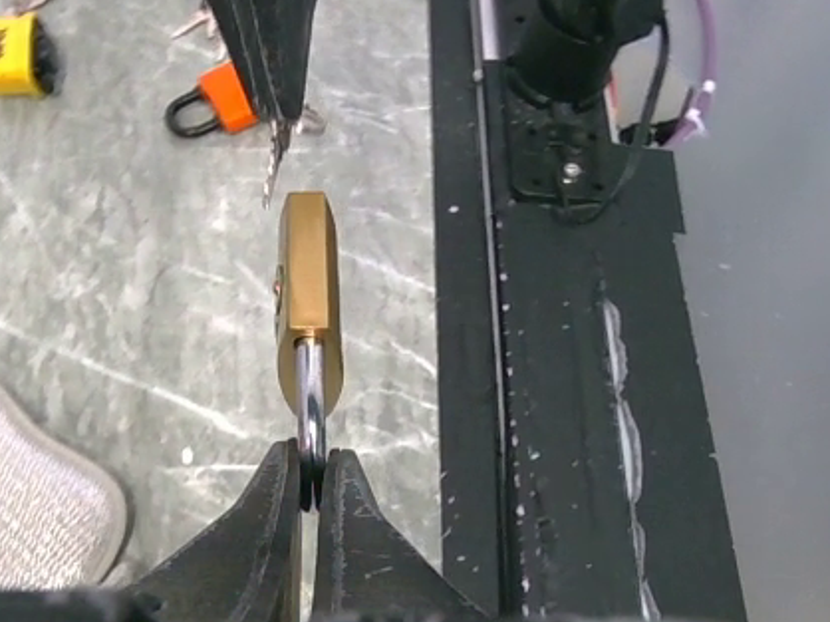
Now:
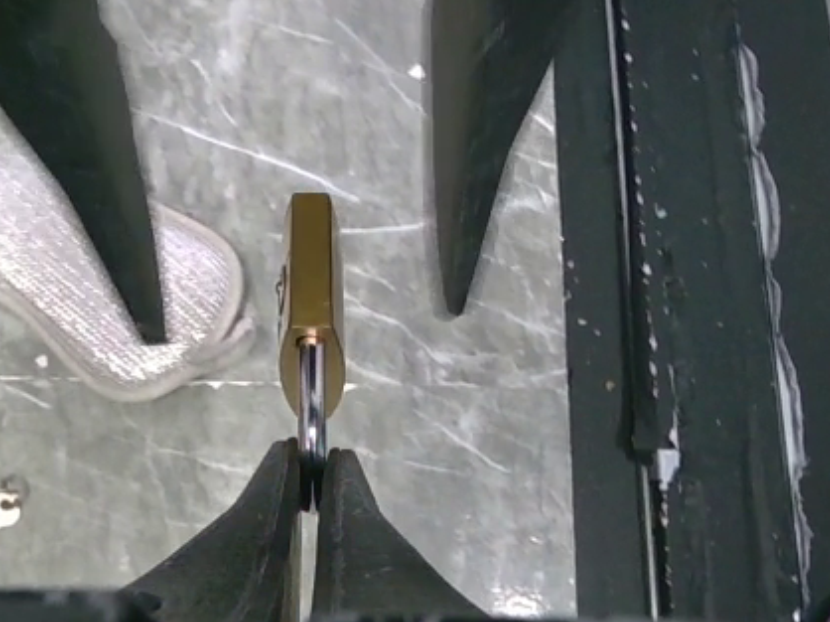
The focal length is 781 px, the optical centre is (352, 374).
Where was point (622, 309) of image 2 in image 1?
[498, 548]
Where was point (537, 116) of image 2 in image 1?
[420, 358]
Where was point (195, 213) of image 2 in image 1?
[87, 445]
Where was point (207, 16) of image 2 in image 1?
[116, 254]
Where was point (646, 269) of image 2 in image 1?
[520, 510]
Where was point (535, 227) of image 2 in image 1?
[415, 467]
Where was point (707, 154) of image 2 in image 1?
[577, 399]
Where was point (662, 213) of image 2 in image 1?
[535, 455]
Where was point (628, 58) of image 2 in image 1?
[505, 307]
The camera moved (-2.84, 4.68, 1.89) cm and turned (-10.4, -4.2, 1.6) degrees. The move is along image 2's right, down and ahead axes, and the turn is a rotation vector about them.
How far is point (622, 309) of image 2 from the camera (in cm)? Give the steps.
In image 1: (498, 548)
Lens distortion: small
With the camera's turn undone = (498, 548) rotated by (10.4, 4.2, -1.6) degrees = (557, 400)
Shift in y = 400 − 309 = 91 px
Pixels from centre = 400 − 374 = 26 px
Depth = (focal length × move down − pixels from centre × move ahead) / shift = (781 × 4.68 − 26 × 1.89) / 91 = (3655.08 − 49.14) / 91 = 3605.94 / 91 = 39.6 cm
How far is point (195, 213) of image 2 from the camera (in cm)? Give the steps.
In image 1: (87, 445)
Lens distortion: small
With the camera's turn undone = (87, 445) rotated by (10.4, 4.2, -1.6) degrees = (150, 309)
Shift in y = 309 − 213 = 96 px
Pixels from centre = 309 − 374 = -65 px
Depth = (focal length × move down − pixels from centre × move ahead) / shift = (781 × 4.68 − (-65) × 1.89) / 96 = (3655.08 − (-122.85)) / 96 = 3777.93 / 96 = 39.4 cm
